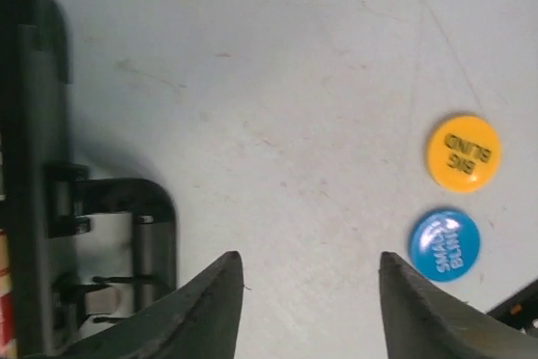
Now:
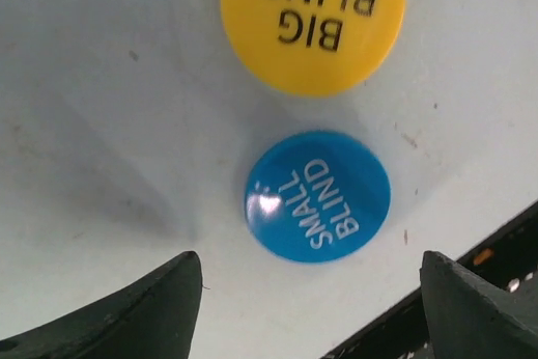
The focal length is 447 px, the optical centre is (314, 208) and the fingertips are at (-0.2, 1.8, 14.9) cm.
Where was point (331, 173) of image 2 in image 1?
[456, 231]
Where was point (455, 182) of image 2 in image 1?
[508, 250]
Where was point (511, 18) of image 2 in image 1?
out of view
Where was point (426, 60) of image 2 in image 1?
[503, 187]
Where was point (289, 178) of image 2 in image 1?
[437, 230]
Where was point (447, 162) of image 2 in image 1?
[506, 238]
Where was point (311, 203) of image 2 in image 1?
[444, 245]
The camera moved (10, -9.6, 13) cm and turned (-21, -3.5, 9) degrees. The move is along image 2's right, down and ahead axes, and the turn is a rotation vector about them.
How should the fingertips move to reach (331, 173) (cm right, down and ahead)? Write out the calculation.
Same point in image 1: (456, 231)
Lens distortion: small
With the camera's turn undone = (456, 231) rotated by (21, 3.5, -9) degrees = (485, 34)
Shift in x = 485 - 331 = 154 px
Pixels from centre = 485 - 314 = 171 px
Depth = (focal length * move right - pixels from centre * move ahead) / shift = (447 * 10 - 171 * 13) / 154 = (4470 - 2223) / 154 = 2247 / 154 = 14.6 cm
Right of the camera = (x - centre x) * depth / focal length = (331 - 314) * 14.6 / 447 = 0.6 cm
Down from the camera = (y - centre y) * depth / focal length = (173 - 208) * 14.6 / 447 = -1.1 cm
Offset = (right, down, depth) - fingertips = (0.6, -1.1, 14.6) - (-0.2, 1.8, 14.9) = (0.8, -2.9, -0.3) cm
Between the fingers? no
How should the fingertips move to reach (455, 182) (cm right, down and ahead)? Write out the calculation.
Same point in image 1: (508, 250)
Lens distortion: small
With the camera's turn undone = (508, 250) rotated by (21, 3.5, -9) degrees = (543, 46)
Shift in y = 46 - 182 = -136 px
Pixels from centre = 46 - 208 = -162 px
Depth = (focal length * move down - pixels from centre * move ahead) / shift = (447 * (-9.6) - (-162) * 13) / (-136) = (-4291.2 - (-2106)) / (-136) = -2185.2 / (-136) = 16.1 cm
Right of the camera = (x - centre x) * depth / focal length = (455 - 314) * 16.1 / 447 = 5.1 cm
Down from the camera = (y - centre y) * depth / focal length = (182 - 208) * 16.1 / 447 = -0.9 cm
Offset = (right, down, depth) - fingertips = (5.1, -0.9, 16.1) - (-0.2, 1.8, 14.9) = (5.3, -2.7, 1.2) cm
Between the fingers? no
